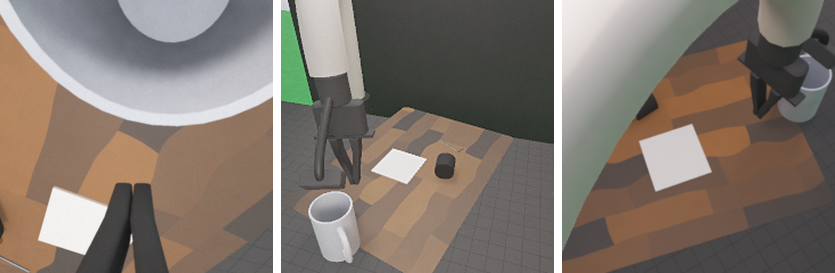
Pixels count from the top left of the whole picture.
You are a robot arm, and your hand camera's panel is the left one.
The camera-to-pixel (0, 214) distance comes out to 24.9 centimeters.
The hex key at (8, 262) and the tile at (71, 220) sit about 14.1 centimeters from each other.
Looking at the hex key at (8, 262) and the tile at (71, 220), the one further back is the hex key.
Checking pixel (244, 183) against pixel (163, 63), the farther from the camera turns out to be pixel (244, 183).
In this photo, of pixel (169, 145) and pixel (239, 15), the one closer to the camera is pixel (239, 15).
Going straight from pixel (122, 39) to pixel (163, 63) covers 2.1 centimeters.
